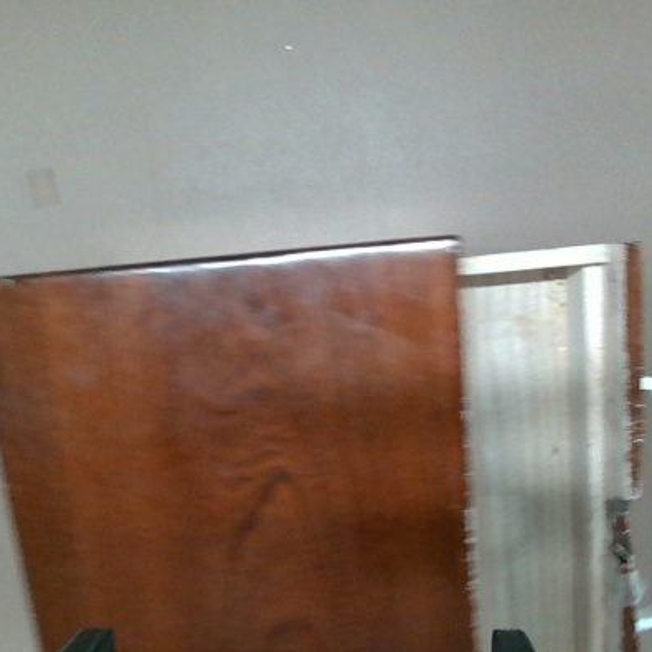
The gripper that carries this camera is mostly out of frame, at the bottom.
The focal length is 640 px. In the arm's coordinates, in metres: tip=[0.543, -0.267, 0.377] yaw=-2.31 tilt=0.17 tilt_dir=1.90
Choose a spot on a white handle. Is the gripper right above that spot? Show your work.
White handle: at (649, 619)
Where the gripper would land: (353, 442)
Offset right in the image: about 0.187 m
Offset up in the image: about -0.141 m
Image right, in the arm's axes = (cos(yaw), sin(yaw)) = (cos(-2.31), sin(-2.31)) = (-0.674, -0.739)
Image up, in the arm's axes = (-sin(yaw), cos(yaw)) = (0.739, -0.674)
Move = offset right * image right + offset up * image up = 0.187 * (-0.674, -0.739) + (-0.141) * (0.739, -0.674) = (-0.230, -0.043) m
New position = tip + move = (0.543, -0.267) + (-0.230, -0.043) = (0.313, -0.310) m
Distance to move = sqrt((-0.230)^2 + (-0.043)^2) = 0.234 m
Lined up (within 0.02 m)? 0.234 >= 0.02, so no
